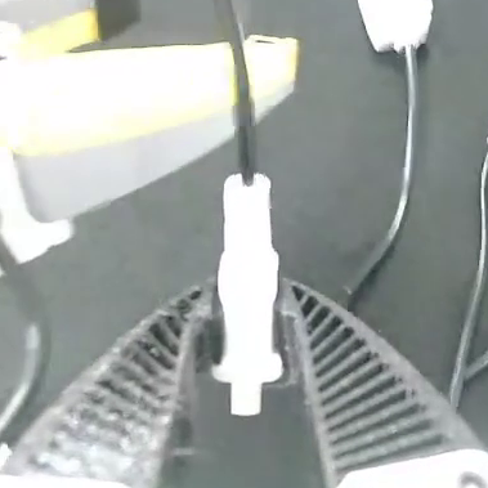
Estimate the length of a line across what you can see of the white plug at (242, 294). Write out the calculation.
True size ≈ 1.3 cm
Edge pixels: (218, 294), (277, 294)
Size in the image = 277 − 218 = 59 px
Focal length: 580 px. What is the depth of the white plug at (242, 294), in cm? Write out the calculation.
Depth = focal length × true size ÷ size in the image = 580 × 1.3 ÷ 59 = 12.8 cm
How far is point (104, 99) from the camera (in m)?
0.116
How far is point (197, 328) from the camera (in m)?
0.113
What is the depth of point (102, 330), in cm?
26.1
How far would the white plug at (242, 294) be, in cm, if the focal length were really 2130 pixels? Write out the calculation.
Depth = focal length × true size ÷ size in the image = 2130 × 1.3 ÷ 59 = 46.9 cm
